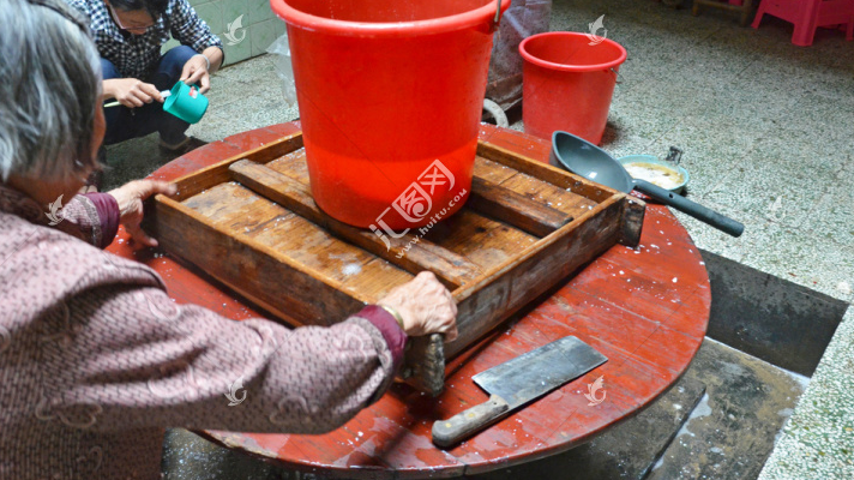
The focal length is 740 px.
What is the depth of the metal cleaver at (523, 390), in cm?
134.1
